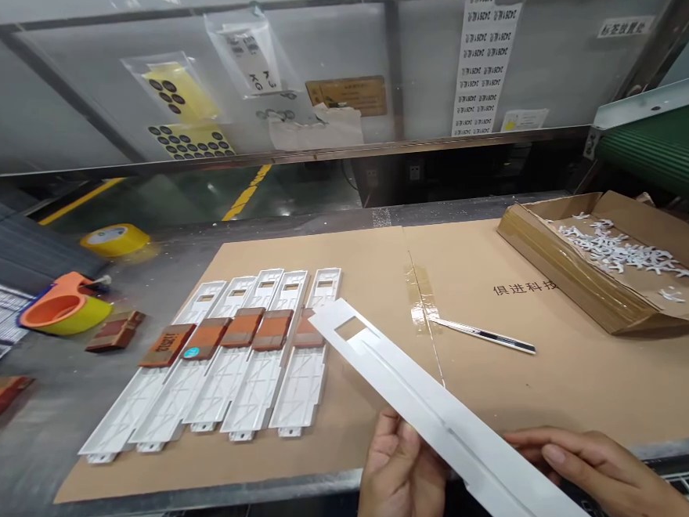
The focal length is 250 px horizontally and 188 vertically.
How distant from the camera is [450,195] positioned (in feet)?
5.086

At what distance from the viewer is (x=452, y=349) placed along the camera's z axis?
0.336 m

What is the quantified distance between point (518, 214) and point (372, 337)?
1.406 ft

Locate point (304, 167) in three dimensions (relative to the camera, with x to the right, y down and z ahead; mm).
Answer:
(-331, -1101, 2451)

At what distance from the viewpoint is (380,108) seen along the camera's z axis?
1.666ft

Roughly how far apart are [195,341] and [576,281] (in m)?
0.623

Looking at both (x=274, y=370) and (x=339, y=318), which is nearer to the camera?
(x=339, y=318)

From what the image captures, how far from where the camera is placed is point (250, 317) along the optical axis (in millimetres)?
457

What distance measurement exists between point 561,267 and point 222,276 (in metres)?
0.660

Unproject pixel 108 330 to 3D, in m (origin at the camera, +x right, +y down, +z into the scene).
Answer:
(-0.398, 0.169, 0.532)

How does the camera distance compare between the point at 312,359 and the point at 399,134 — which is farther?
the point at 399,134

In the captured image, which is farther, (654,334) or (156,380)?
(156,380)

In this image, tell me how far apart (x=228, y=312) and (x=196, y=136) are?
0.475 metres

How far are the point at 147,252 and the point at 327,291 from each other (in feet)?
1.783

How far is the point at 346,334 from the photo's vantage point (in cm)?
28.4

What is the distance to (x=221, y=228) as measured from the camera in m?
0.776

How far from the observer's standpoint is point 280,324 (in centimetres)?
42.9

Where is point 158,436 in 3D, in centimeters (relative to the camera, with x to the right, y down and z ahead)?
(-22.5, 29.6, 36.1)

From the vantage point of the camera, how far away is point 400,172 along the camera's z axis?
882 mm

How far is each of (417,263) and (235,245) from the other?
0.463 meters

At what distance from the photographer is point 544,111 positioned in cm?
45.6
